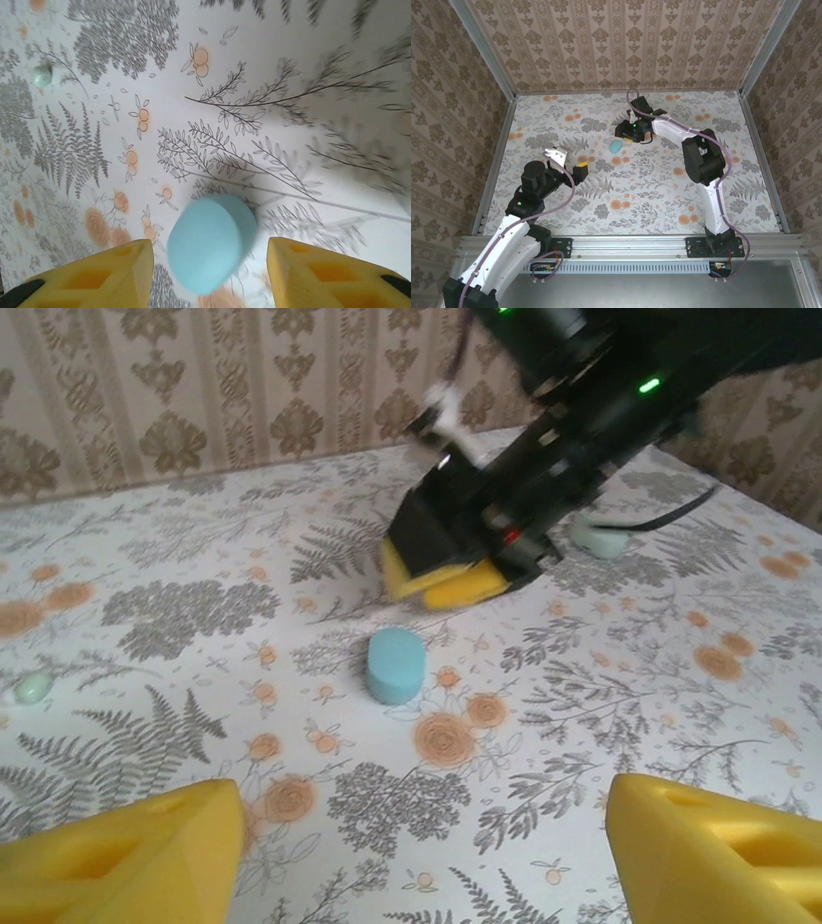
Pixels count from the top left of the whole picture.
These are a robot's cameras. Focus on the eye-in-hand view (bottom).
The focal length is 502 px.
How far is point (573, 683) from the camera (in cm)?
39.0
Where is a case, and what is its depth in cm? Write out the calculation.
Location: (395, 663)
Opposite edges: (366, 665), (425, 665)
Span in pixels = 425 - 366 = 59 px
Actual span ≈ 4.1 cm
Distance from the camera = focal length · actual span / span in pixels = 502 · 4.1 / 59 = 34.9 cm
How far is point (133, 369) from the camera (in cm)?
47.8
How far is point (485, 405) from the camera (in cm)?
74.8
